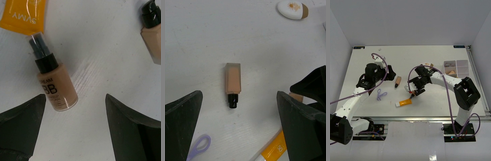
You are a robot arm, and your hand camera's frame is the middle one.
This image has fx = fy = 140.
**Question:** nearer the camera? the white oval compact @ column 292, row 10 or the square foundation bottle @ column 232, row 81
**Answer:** The square foundation bottle.

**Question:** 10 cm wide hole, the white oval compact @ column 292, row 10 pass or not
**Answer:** Yes.

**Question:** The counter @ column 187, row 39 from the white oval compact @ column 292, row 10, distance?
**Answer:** Around 30.8 cm.

